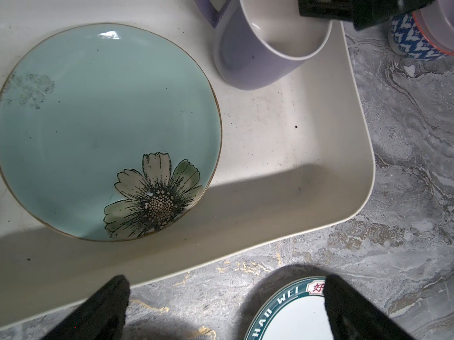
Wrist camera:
Compared to the lavender mug at column 249, row 50, does the mint-green floral plate at column 108, row 126 lie to the left or the right in this wrist-camera image?
Answer:
left
To avoid the lavender mug at column 249, row 50, does the gripper need to move down or up in the image?
Answer:
down
To reach the lavender mug at column 249, row 50 in this image, which way should the mint-green floral plate at column 108, row 126 go vertically?
Answer:
up
